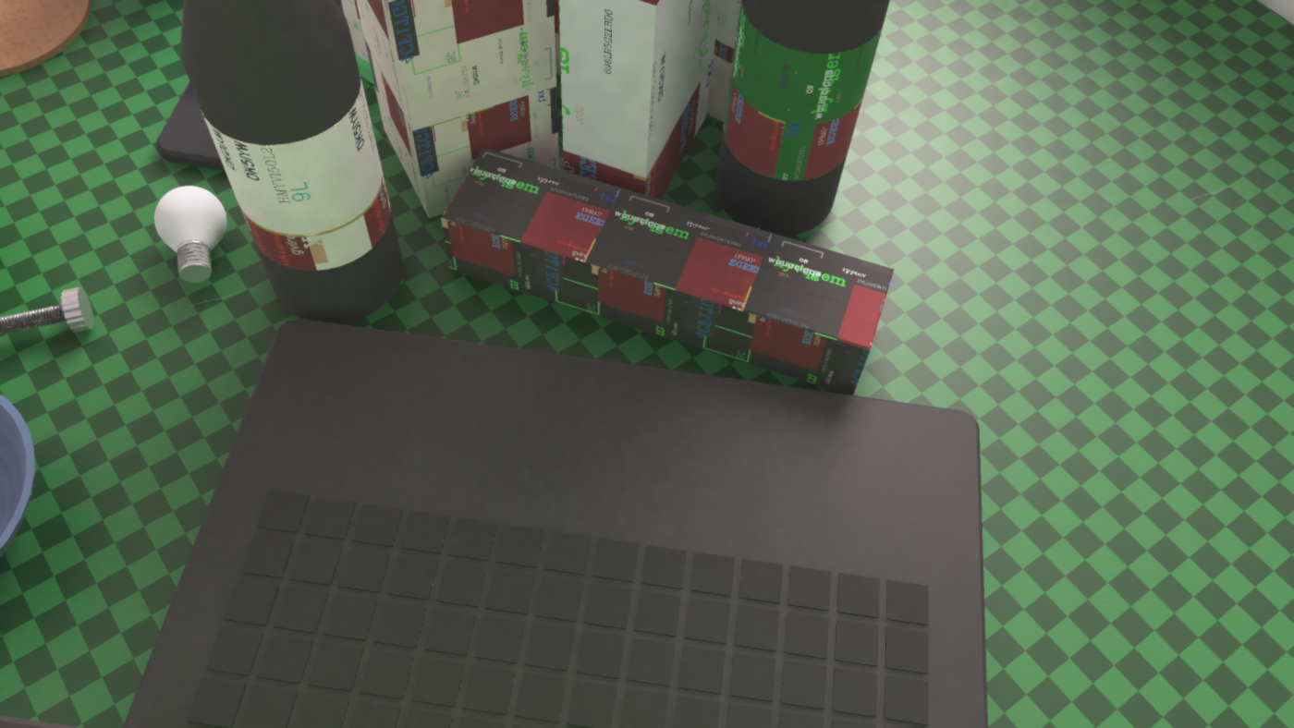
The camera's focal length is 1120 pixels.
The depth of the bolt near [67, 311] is 0.482 m.
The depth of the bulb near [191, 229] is 0.500 m.
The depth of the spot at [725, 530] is 0.445 m.
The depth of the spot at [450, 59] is 0.468 m.
